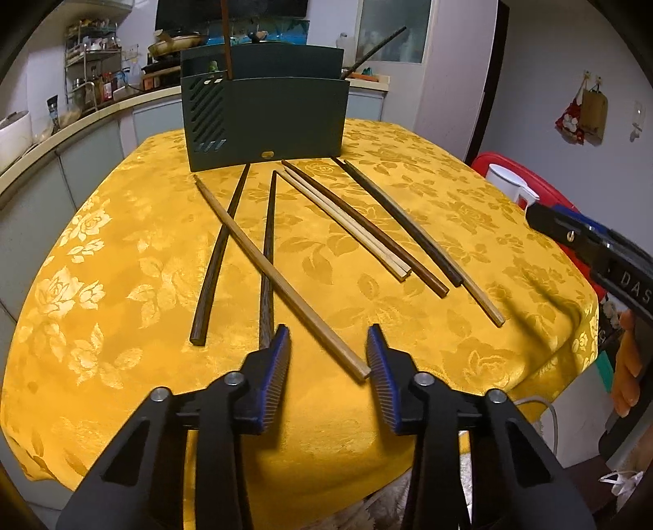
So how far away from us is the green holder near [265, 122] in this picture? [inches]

Approximately 10.4 inches.

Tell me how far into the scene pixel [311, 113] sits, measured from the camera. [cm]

I'd estimate 27.4 centimeters.

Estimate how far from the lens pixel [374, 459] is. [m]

About 0.089 meters from the camera.

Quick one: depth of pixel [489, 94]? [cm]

Close to 139.7 centimeters.

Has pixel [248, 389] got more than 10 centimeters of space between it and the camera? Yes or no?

No.

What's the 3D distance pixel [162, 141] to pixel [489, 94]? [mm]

approx 2358 millimeters

